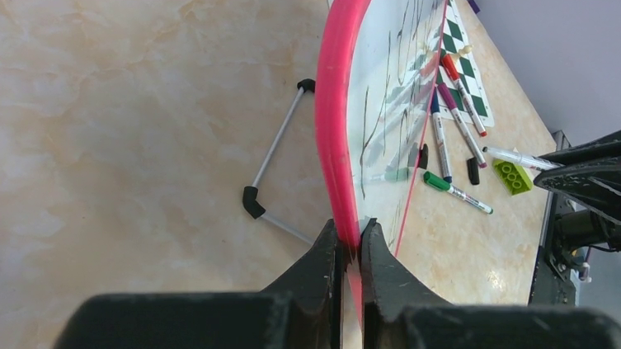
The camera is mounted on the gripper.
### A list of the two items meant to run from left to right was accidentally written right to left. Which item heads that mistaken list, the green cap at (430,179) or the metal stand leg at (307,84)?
the green cap

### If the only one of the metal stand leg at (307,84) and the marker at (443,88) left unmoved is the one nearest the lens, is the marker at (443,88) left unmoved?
no

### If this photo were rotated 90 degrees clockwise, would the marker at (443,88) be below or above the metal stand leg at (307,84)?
below

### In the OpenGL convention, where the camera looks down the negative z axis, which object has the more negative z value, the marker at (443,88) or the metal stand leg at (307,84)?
the marker

